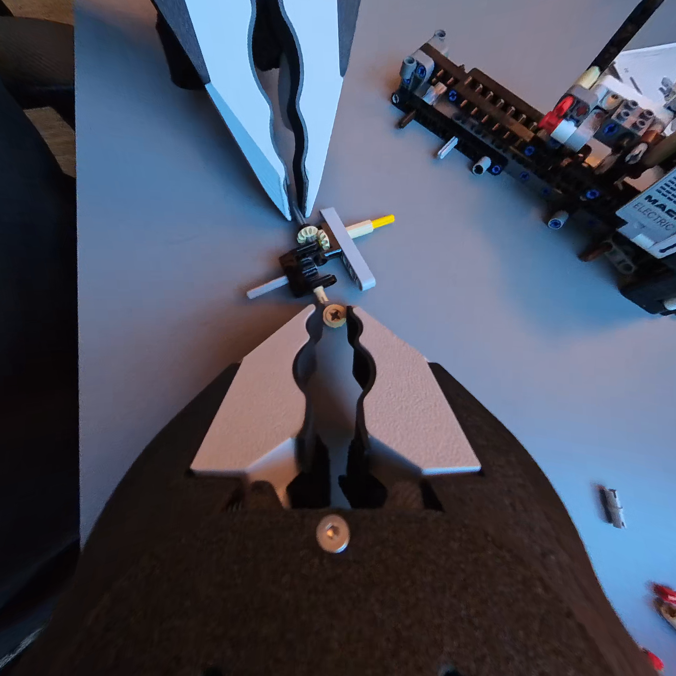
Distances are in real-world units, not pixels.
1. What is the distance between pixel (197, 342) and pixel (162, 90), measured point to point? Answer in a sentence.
Measured point to point, pixel (197, 342) and pixel (162, 90) are 17 cm apart.
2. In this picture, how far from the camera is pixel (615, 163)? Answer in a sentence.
The camera depth at pixel (615, 163) is 14 cm.
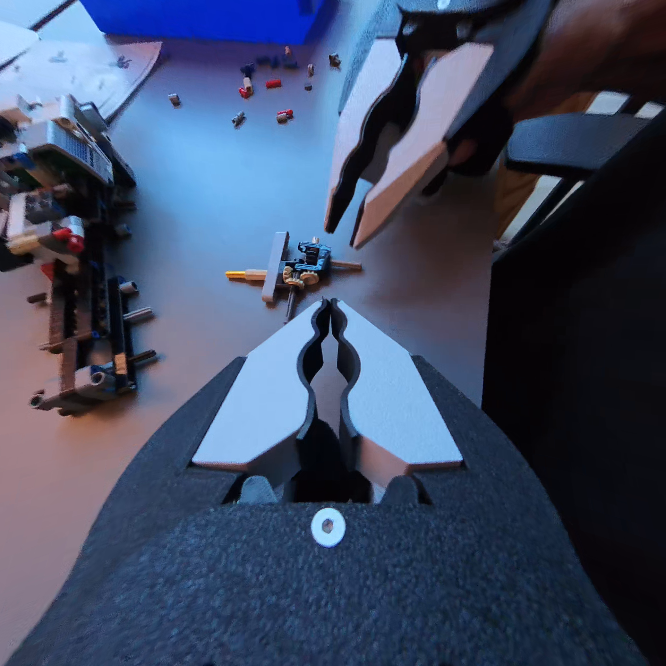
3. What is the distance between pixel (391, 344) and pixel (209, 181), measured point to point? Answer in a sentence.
Measured point to point, pixel (391, 344) and pixel (209, 181) are 23 cm apart.
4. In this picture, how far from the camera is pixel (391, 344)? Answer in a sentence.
The camera depth at pixel (391, 344) is 10 cm.
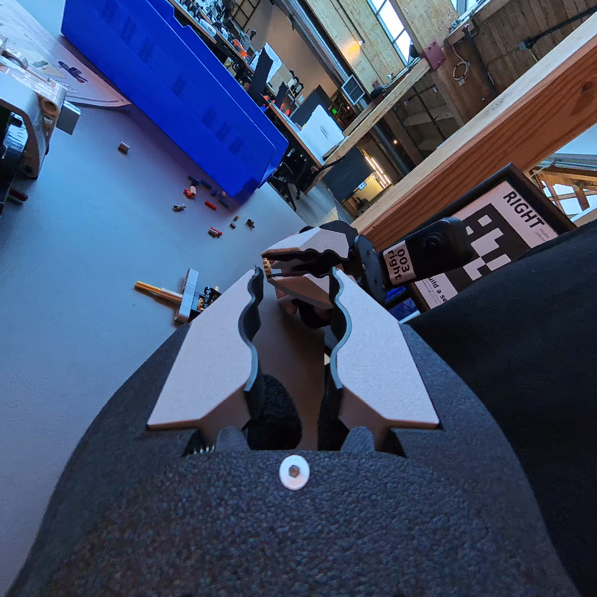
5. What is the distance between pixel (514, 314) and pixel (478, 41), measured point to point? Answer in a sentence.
Measured point to point, pixel (514, 314) and pixel (478, 41) are 582 cm apart.
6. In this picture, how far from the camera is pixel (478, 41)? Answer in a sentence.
The camera depth at pixel (478, 41) is 377 cm.
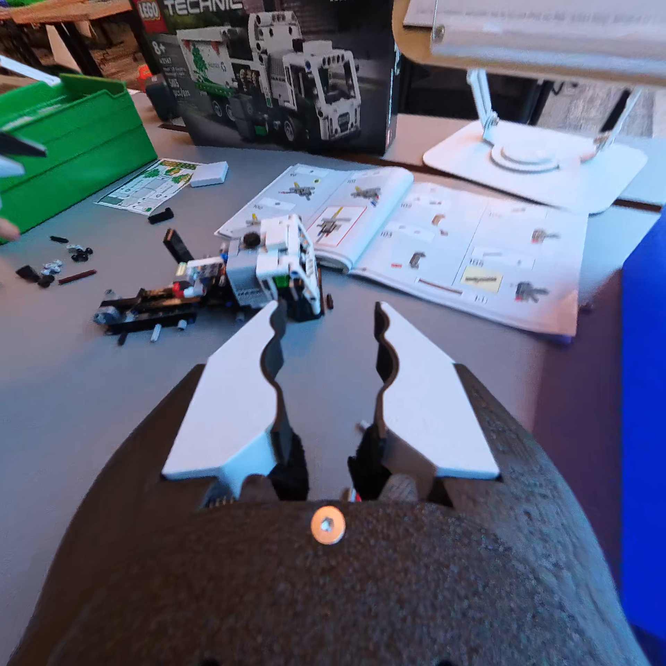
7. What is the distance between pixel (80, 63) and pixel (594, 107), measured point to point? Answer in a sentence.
Measured point to point, pixel (80, 63) and pixel (594, 107) are 469 cm apart.
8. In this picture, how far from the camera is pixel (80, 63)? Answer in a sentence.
The camera depth at pixel (80, 63) is 288 cm.
